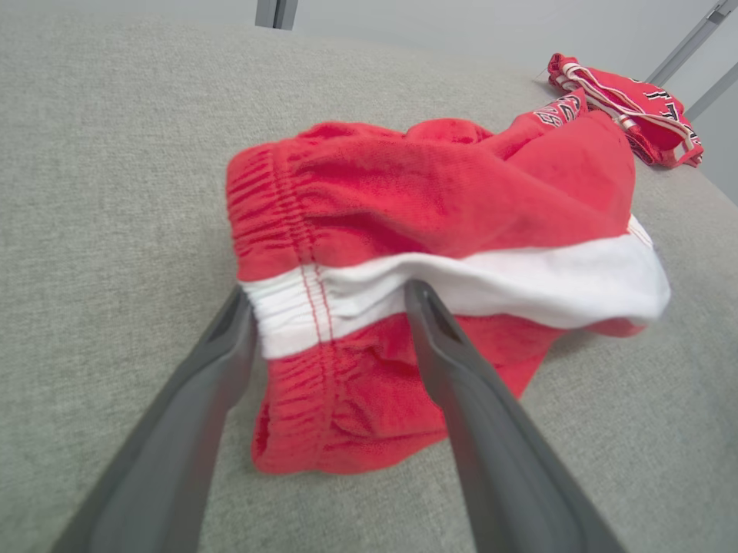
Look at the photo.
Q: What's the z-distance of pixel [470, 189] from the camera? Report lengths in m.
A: 0.103 m
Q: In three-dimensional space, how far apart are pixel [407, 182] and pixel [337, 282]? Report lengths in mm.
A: 32 mm
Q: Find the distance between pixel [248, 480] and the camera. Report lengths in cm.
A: 11.9 cm
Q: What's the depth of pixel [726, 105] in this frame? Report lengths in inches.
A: 35.6 in
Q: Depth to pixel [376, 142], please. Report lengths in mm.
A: 96 mm
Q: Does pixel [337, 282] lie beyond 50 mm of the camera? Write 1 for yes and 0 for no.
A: 1
